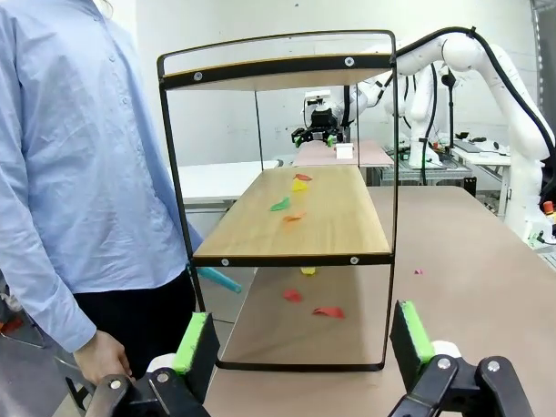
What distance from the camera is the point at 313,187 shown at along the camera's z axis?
51.4cm

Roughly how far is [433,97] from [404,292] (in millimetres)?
1643

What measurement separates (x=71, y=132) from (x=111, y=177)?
97mm

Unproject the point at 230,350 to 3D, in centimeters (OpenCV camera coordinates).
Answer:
(-6.4, 18.9, 40.6)

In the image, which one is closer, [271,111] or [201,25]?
[201,25]

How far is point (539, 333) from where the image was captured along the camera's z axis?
339 mm

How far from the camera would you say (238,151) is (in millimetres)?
3593

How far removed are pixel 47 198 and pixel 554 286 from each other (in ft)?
2.761

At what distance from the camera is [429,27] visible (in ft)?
9.330

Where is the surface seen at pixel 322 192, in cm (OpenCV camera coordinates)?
(6.6, -2.4, 48.3)

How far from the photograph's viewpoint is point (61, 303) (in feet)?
1.186

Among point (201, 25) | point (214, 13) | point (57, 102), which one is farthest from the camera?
point (214, 13)

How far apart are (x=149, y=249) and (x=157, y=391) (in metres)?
0.480

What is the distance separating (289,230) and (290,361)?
165 mm

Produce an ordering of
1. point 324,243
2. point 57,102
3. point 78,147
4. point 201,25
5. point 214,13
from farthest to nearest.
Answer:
point 214,13
point 201,25
point 78,147
point 57,102
point 324,243

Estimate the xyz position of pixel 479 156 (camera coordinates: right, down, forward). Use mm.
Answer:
(1370, -376, 1944)

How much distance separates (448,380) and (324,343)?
1.148 feet

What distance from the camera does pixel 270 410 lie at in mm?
307

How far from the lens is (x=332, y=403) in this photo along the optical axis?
0.309 meters

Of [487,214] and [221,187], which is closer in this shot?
[487,214]

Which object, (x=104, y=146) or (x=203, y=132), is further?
(x=203, y=132)

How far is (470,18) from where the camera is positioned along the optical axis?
106.90 inches

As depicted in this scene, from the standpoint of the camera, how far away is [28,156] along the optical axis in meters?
0.365
